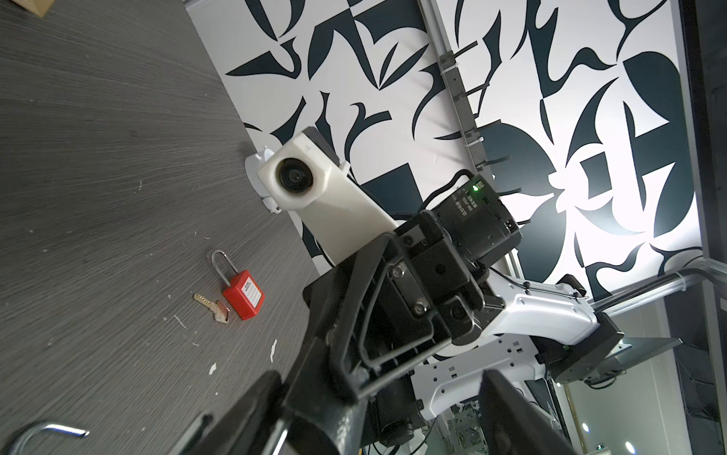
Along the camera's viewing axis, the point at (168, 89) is 16.2 inches out.
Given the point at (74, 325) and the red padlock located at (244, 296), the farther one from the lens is the red padlock located at (244, 296).
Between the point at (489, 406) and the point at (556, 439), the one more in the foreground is the point at (556, 439).
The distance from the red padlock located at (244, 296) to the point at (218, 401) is 4.2 inches.
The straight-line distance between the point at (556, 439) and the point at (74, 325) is 11.2 inches.
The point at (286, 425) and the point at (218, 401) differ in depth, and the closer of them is the point at (286, 425).
